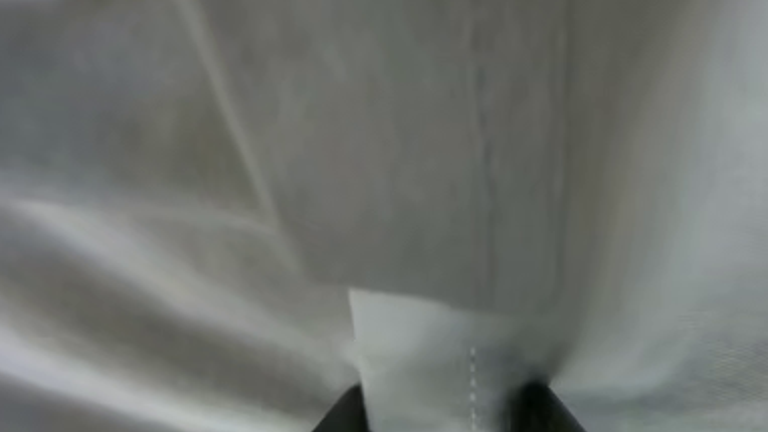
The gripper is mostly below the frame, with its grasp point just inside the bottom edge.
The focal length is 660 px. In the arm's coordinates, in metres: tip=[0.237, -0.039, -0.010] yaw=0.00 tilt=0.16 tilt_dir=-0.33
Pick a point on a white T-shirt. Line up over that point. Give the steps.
White T-shirt: pixel (652, 127)
Spot straight below the gripper: (436, 364)
Offset right in the image: about 0.031 m
Offset up in the image: about 0.038 m
Image right, in the arm's axes = (cos(yaw), sin(yaw)) = (cos(0.00), sin(0.00)) = (1.000, 0.000)
Image up, in the arm's axes = (-sin(yaw), cos(yaw)) = (0.000, 1.000)
Move = offset right * image right + offset up * image up = 0.031 * (1.000, 0.000) + 0.038 * (0.000, 1.000) = (0.031, 0.038) m
Target = tip + move = (0.237, -0.039) + (0.031, 0.038) = (0.268, -0.001) m
Distance to move = sqrt(0.031^2 + 0.038^2) = 0.049 m
Lined up already (within 0.02 m)? 0.049 >= 0.02, so no
